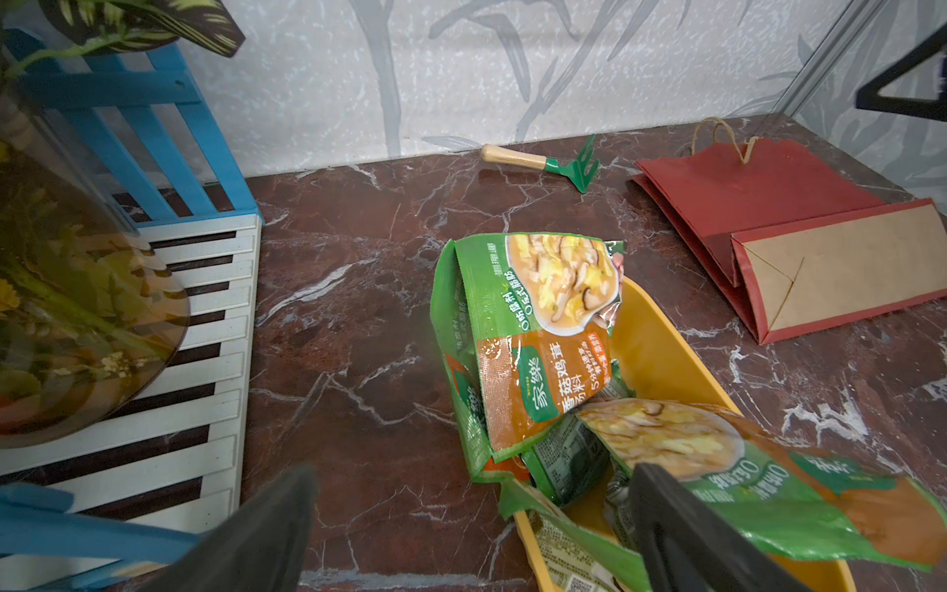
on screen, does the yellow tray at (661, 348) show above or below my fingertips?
Above.

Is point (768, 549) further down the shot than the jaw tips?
Yes.

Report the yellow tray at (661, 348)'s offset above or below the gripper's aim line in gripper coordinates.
Down by 64 millimetres.

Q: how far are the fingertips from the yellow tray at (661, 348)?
222 millimetres.

